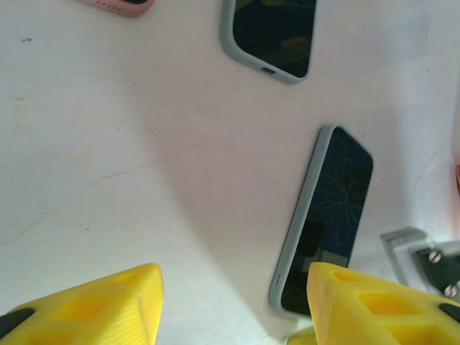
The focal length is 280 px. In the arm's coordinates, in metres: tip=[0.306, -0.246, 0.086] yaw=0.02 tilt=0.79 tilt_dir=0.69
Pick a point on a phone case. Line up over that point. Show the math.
Phone case: at (231, 47)
Going straight down, the gripper lands at: (153, 240)
Offset right in the picture ≈ 0.045 m
Offset up in the picture ≈ 0.109 m
Picture right, in the arm's axes = (cos(yaw), sin(yaw)) = (cos(0.02), sin(0.02)) = (1.000, 0.020)
Picture up, in the arm's axes = (-sin(yaw), cos(yaw)) = (-0.020, 1.000)
Move = offset right * picture right + offset up * picture up = 0.045 * (1.000, 0.020) + 0.109 * (-0.020, 1.000) = (0.043, 0.110) m
Goal = tip + move = (0.306, -0.246) + (0.043, 0.110) = (0.349, -0.136) m
Length of the move = sqrt(0.043^2 + 0.110^2) = 0.118 m
Lined up before moving (within 0.02 m)? 0.118 >= 0.02, so no
